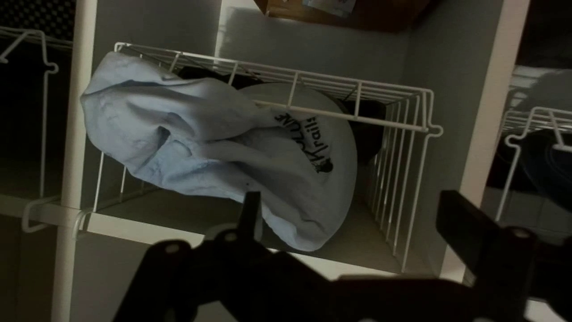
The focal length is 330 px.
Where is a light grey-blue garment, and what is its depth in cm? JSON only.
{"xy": [205, 144], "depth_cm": 22.8}
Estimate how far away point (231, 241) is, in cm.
11.2
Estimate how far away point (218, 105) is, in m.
0.22
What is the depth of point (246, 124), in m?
0.23
